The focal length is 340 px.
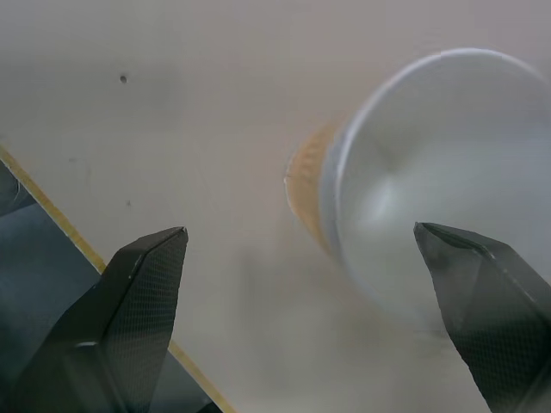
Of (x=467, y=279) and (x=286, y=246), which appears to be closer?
(x=467, y=279)

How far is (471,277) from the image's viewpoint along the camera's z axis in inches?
2.97

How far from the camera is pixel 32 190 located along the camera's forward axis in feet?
0.47

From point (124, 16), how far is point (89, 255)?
0.10 metres

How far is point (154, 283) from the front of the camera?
0.251ft

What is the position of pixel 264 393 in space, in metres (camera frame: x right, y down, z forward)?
(-0.003, 0.100, 0.180)

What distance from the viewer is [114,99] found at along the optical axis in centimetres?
14.6

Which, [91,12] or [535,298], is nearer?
[535,298]

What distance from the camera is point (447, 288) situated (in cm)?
8.6

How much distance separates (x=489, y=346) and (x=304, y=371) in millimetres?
130

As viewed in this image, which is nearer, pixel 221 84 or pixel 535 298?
pixel 535 298

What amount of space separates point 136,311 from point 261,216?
102mm

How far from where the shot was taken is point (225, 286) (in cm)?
16.6

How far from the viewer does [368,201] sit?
16.2cm

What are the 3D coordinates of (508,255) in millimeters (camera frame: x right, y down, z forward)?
(50, 11, 71)

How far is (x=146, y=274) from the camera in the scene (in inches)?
2.85

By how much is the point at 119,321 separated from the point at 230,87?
122 millimetres

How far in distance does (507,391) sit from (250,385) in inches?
5.44

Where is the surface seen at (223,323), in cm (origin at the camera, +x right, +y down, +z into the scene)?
(-2.4, 5.8, 16.8)

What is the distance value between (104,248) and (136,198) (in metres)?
0.03

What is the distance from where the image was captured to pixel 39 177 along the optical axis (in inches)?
5.65
